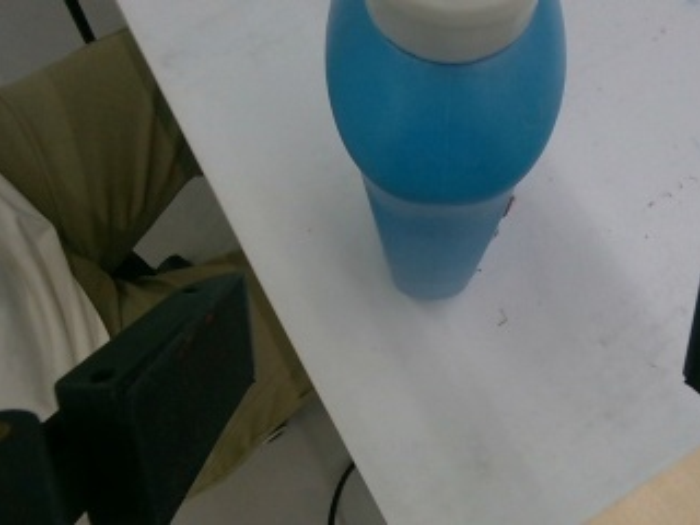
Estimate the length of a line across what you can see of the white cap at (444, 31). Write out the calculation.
Actual span ≈ 2.5 cm
Endpoints: (381, 31), (521, 31)
Span in pixels = 521 - 381 = 140 px
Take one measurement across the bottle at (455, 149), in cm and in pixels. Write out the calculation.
Actual span ≈ 4.1 cm
Endpoints: (348, 149), (541, 149)
Span in pixels = 541 - 348 = 193 px
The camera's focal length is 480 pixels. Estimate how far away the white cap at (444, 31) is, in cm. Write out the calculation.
Depth = focal length · actual span / span in pixels = 480 · 2.5 / 140 = 8.6 cm
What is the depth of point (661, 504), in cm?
23.9
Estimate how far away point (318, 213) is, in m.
0.263
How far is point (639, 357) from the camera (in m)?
0.250
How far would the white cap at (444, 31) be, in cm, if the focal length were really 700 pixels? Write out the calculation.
Depth = focal length · actual span / span in pixels = 700 · 2.5 / 140 = 12.5 cm
